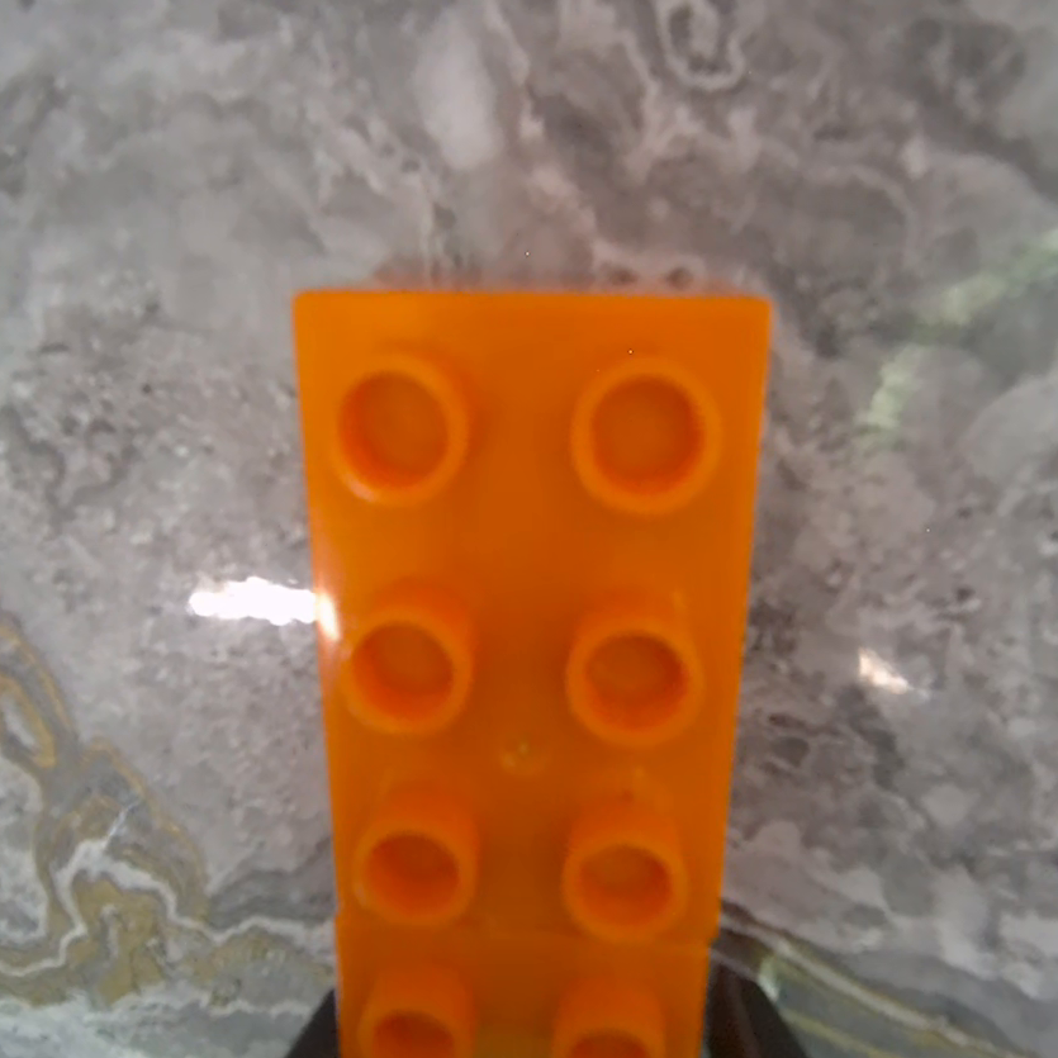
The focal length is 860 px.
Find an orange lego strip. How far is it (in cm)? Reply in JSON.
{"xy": [527, 648], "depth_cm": 6.2}
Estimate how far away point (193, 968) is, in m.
0.101
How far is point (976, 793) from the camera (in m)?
0.086
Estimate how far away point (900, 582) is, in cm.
8.0
